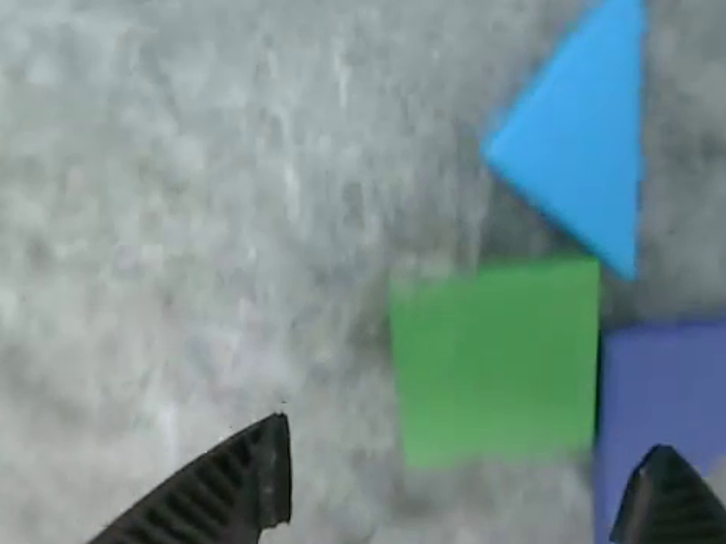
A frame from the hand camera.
[INFO] the green square real width: 4cm
[INFO] measured distance the light blue triangle near (584, 138) to the grey bench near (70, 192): 9cm
[INFO] the grey bench z-depth: 13cm
